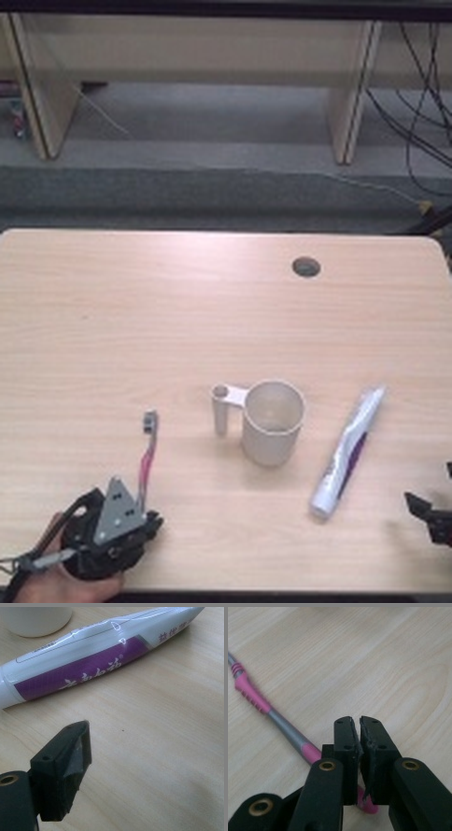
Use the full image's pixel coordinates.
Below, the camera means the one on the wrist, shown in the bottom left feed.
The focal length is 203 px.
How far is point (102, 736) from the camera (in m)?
0.151
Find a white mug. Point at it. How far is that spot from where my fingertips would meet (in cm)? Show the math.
Where the fingertips would meet: pixel (157, 734), depth ≈ 11.2 cm
White mug: pixel (35, 616), depth ≈ 18.7 cm
Forward = object depth − fingertip depth = 18.7 − 11.2 = 7.5 cm
Right of the fingertips ≈ -10.7 cm
Down from the fingertips ≈ -10.4 cm
Distance = √(forward² + right² + down²) = √(7.5² + (-10.7)² + (-10.4)²) = 16.7 cm
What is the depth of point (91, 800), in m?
0.129
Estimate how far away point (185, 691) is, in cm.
16.9
